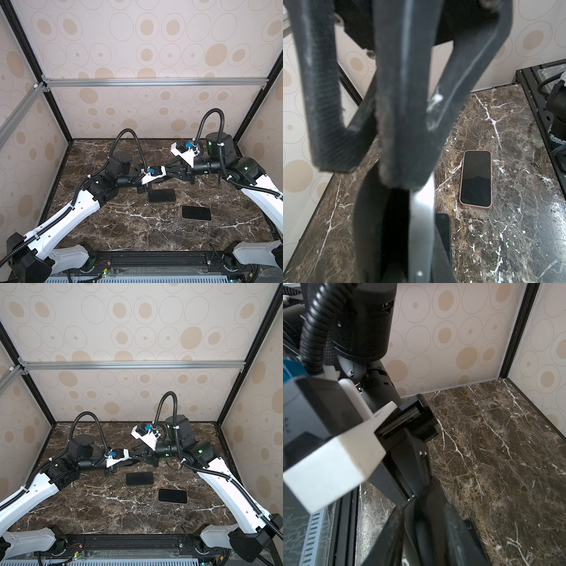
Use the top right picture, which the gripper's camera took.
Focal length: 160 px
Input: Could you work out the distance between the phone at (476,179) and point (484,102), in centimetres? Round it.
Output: 29 cm
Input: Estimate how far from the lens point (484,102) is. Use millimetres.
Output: 579 mm
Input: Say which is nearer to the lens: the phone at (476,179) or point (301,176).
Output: the phone at (476,179)
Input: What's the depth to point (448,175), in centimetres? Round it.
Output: 46 cm
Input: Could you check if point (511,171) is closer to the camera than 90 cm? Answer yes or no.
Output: yes
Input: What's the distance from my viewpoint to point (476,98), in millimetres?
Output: 606 mm
